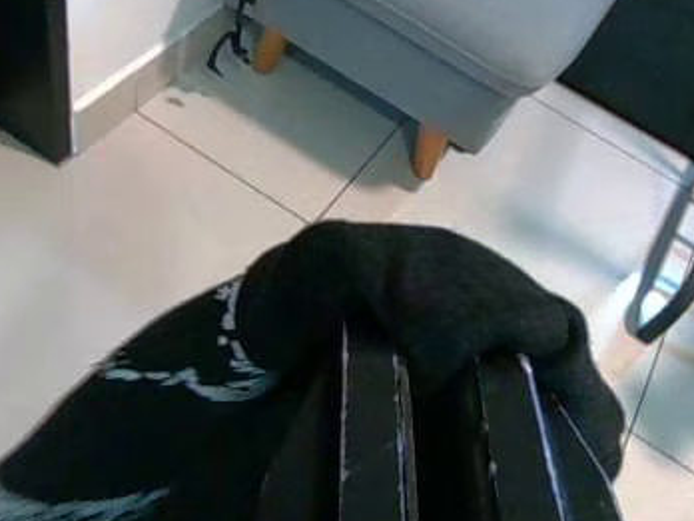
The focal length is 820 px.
Q: Report the depth value at the cloth at x=401, y=298.
[a] 5.2 cm
[b] 3.0 cm
[c] 9.0 cm
[d] 15.5 cm
A: c
Q: Give me the range from the camera to the spot at x=355, y=40.
[a] 111.4 cm
[b] 187.4 cm
A: a
Q: Checking: how far is the spot at x=459, y=78 from my camera right now?
[a] 235.7 cm
[b] 108.7 cm
[c] 160.0 cm
A: b
Q: Depth to the spot at x=96, y=164, please.
[a] 114.0 cm
[b] 238.5 cm
A: a
Q: the spot at x=407, y=110 further from lens than the spot at x=212, y=438
[a] Yes
[b] No
A: a
